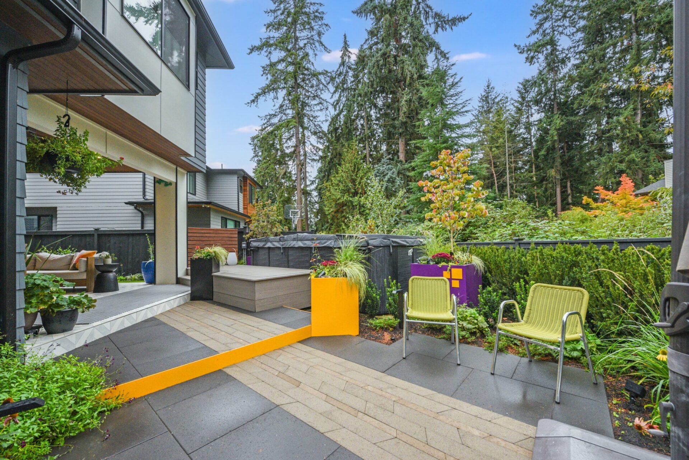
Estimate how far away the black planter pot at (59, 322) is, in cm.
277.0
